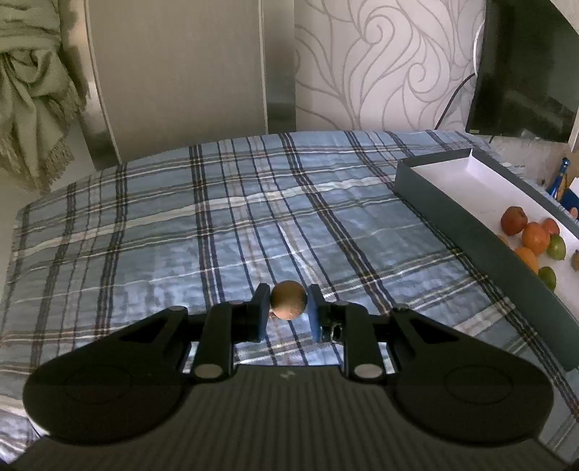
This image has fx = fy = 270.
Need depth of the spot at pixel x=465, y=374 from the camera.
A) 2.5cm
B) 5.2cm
B
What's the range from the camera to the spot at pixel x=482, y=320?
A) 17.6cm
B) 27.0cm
A
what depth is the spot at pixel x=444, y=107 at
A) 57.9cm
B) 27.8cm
A
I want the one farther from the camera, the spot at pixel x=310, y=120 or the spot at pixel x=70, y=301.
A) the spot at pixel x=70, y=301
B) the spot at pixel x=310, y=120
B
